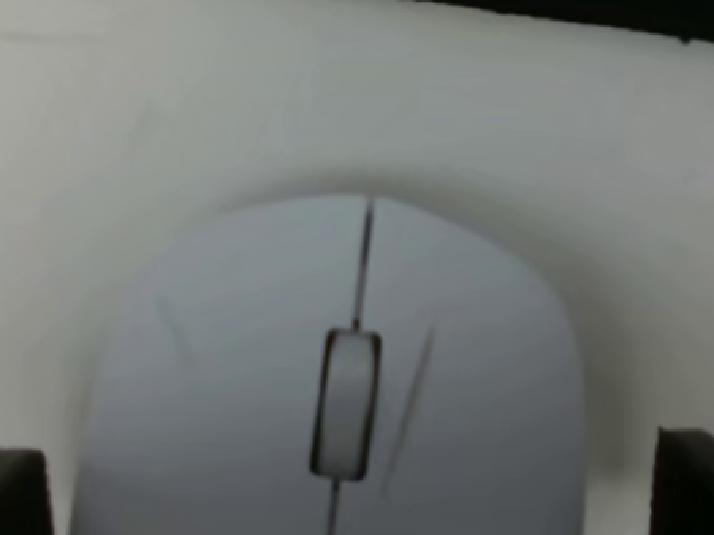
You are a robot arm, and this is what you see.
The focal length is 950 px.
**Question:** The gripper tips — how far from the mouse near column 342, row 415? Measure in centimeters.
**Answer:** I'd put it at 1.3 cm.

